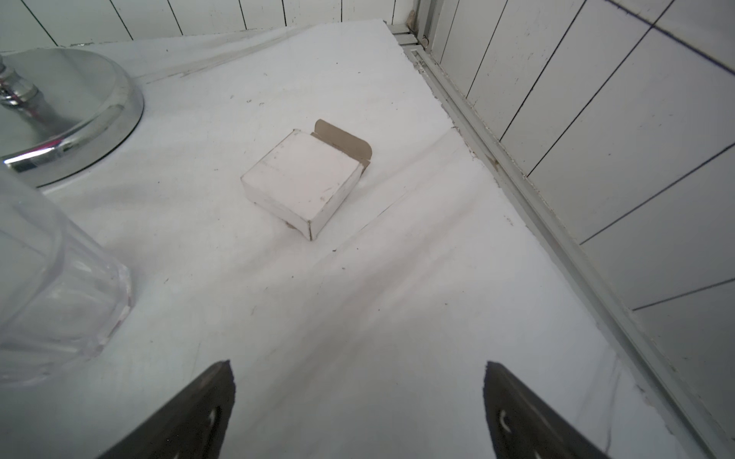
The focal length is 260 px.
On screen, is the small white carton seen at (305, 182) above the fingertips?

Yes.

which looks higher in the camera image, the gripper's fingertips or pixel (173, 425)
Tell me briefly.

In the camera image, the gripper's fingertips appear higher than pixel (173, 425).

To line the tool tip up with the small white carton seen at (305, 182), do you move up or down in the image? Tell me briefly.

Up in the wrist-cam view.

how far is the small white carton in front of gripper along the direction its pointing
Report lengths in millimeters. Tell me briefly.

105 millimetres forward.

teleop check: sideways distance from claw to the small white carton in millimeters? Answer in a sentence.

It comes to 39 millimetres left.

